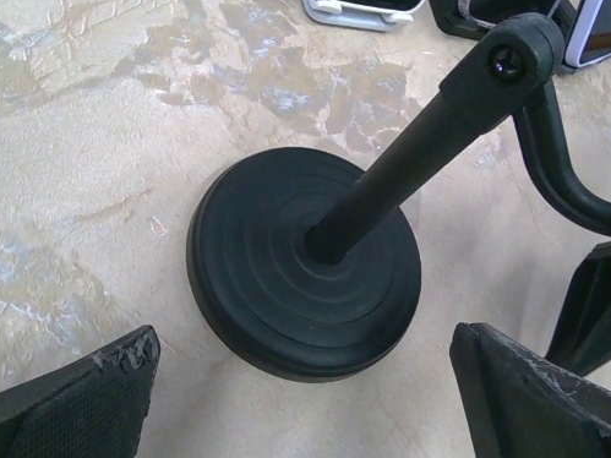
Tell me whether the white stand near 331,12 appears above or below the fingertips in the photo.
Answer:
above
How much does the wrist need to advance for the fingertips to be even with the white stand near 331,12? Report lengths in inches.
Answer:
9.1
